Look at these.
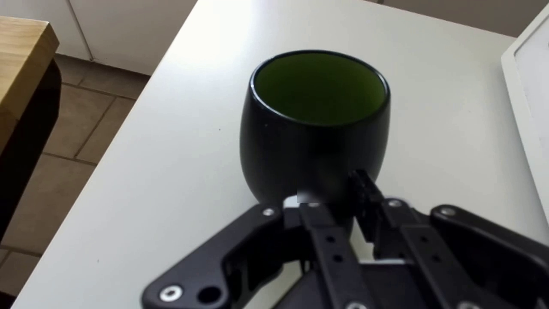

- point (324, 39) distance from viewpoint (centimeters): 41.4
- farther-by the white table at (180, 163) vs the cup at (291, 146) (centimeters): 12.3
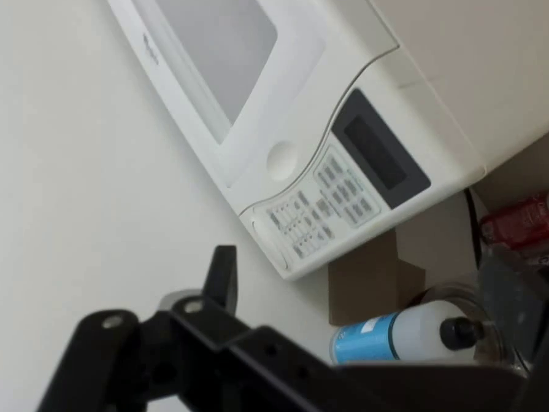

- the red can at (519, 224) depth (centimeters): 62.8
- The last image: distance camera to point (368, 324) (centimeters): 46.1
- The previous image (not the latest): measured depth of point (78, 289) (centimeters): 21.1
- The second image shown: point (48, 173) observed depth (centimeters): 48.8
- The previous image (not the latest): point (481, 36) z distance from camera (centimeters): 48.6
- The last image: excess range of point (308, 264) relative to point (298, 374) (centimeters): 38.5
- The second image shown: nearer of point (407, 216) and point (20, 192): point (407, 216)
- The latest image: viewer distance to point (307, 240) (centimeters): 45.0
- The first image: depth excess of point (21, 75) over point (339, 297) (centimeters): 23.3
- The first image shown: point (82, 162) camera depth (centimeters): 105.1
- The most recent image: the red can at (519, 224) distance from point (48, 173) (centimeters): 60.6
